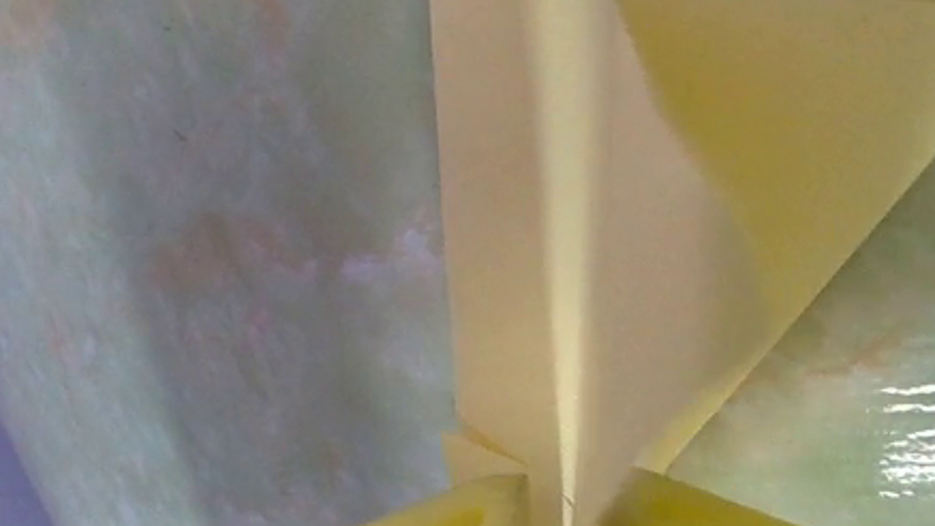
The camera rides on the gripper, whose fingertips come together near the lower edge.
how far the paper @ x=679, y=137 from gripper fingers Approximately 48 millimeters
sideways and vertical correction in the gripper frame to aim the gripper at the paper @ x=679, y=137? Right: 15 millimeters / up: 32 millimeters
